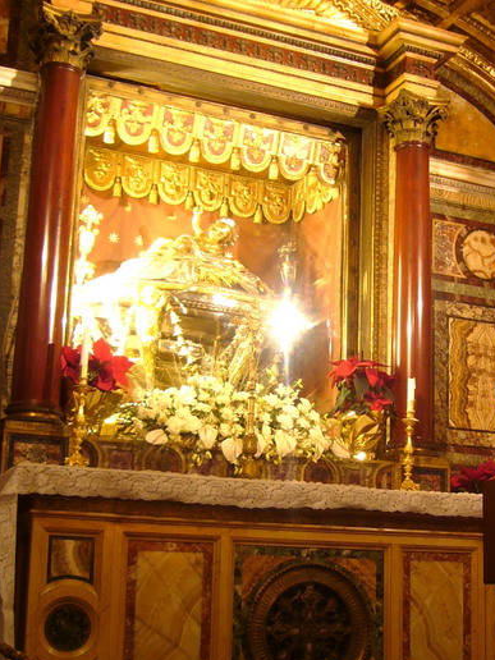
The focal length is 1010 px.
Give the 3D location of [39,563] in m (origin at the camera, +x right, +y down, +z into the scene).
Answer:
(-0.89, 1.00, 4.33)

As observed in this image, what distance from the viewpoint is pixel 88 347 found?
569 centimetres

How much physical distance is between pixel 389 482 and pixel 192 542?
6.92ft

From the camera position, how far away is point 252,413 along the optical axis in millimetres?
5546

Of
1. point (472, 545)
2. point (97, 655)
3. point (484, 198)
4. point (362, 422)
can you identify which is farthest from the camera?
point (484, 198)

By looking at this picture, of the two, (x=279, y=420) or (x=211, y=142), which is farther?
(x=211, y=142)

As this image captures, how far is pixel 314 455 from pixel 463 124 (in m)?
3.71

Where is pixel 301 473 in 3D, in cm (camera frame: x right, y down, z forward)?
(31, 84, 586)

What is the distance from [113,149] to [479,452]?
3522 mm

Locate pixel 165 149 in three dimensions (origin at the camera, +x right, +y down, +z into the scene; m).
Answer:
(-0.58, -1.28, 7.37)

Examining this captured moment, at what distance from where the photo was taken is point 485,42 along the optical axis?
27.0 feet

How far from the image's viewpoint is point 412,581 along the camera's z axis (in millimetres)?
4958

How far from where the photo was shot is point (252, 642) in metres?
4.53

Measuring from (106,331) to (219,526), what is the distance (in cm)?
249

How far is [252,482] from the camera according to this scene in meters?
4.71

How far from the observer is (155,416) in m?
5.44

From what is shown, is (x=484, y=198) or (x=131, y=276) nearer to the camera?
(x=131, y=276)

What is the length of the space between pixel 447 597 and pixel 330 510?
31.0 inches

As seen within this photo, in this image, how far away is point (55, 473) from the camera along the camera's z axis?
4.42 meters

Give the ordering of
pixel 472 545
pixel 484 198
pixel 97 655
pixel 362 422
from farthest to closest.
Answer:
pixel 484 198 > pixel 362 422 > pixel 472 545 > pixel 97 655

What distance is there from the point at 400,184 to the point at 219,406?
2.60 meters

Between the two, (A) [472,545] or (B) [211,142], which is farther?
(B) [211,142]

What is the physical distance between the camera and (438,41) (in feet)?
24.6
